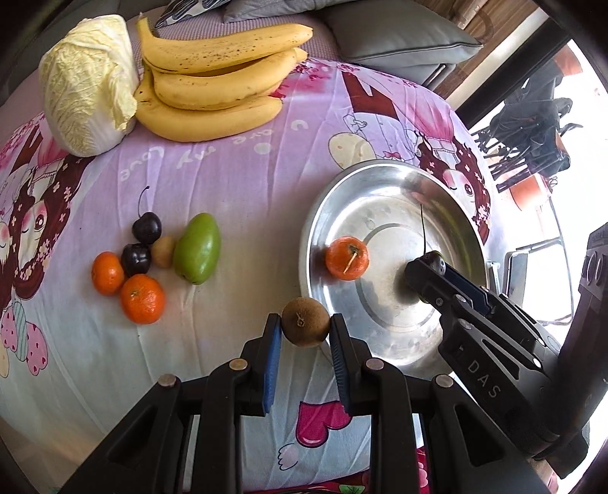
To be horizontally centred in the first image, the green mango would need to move right.
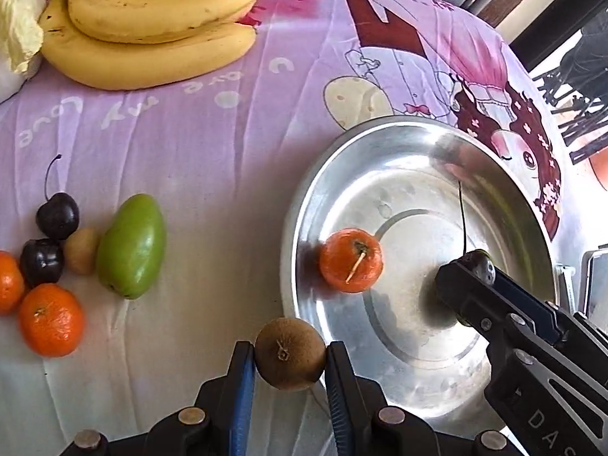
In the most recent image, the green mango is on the left.
